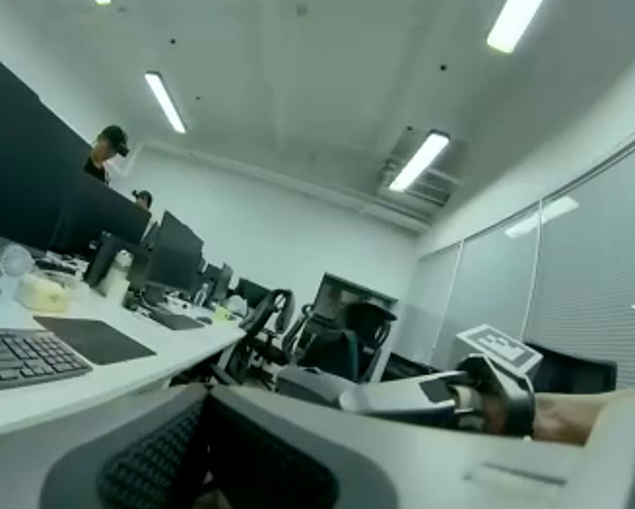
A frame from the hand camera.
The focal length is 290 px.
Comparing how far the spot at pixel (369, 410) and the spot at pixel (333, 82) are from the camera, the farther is the spot at pixel (333, 82).
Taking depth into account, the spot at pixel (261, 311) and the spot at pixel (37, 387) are 1.86m apart.
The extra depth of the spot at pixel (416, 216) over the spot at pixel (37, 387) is 4.37m.
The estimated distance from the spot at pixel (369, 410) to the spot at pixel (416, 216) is 4.71m.
